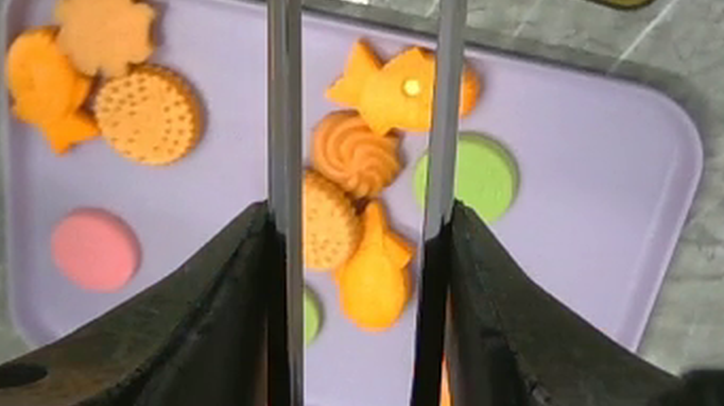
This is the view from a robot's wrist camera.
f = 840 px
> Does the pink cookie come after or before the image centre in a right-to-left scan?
after
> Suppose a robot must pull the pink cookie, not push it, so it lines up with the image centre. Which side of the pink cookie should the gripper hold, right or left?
right
